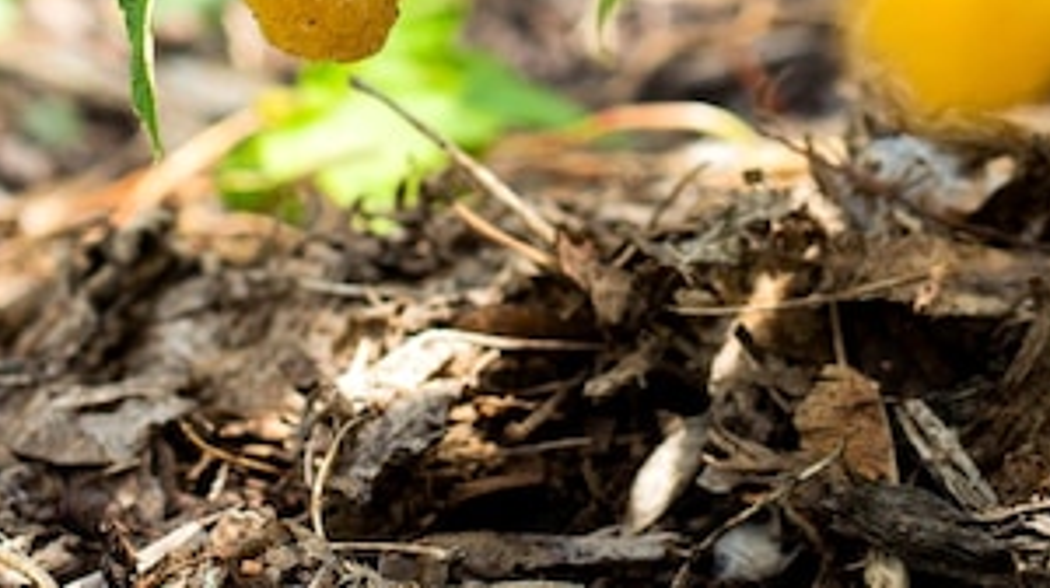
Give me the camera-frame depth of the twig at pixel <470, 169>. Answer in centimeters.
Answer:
In camera coordinates, the twig at pixel <470, 169> has a depth of 52.4 centimeters.
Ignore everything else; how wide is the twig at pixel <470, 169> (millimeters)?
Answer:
From the image, the width of the twig at pixel <470, 169> is estimated at 2 millimeters.
